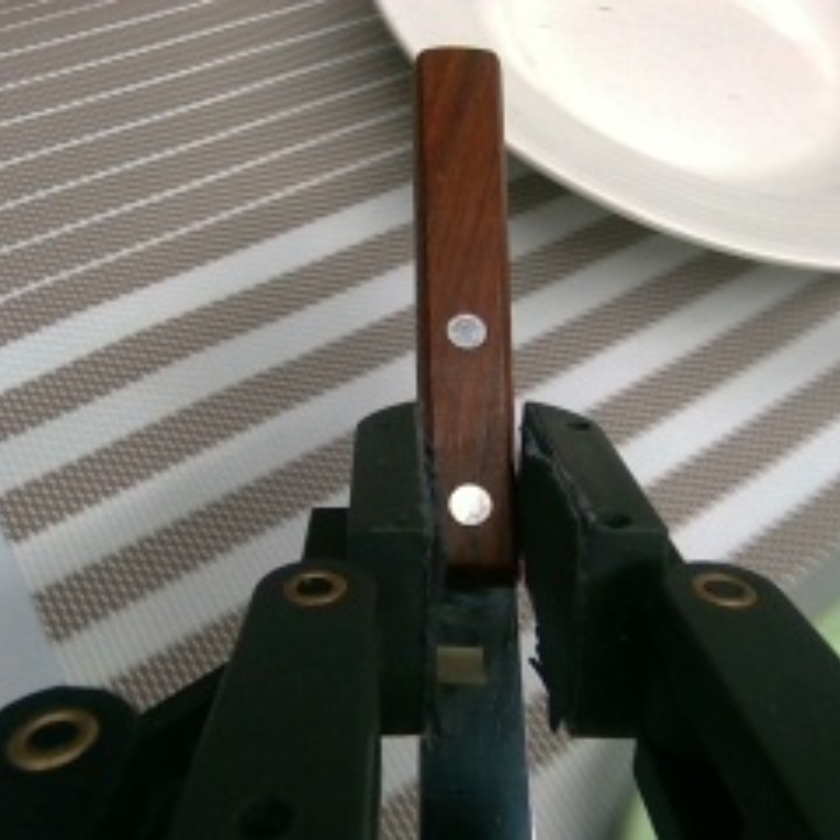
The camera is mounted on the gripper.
How much is the width of the brown riveted wooden handle (cm)? Answer in JSON.
Answer:
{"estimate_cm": 1.2}
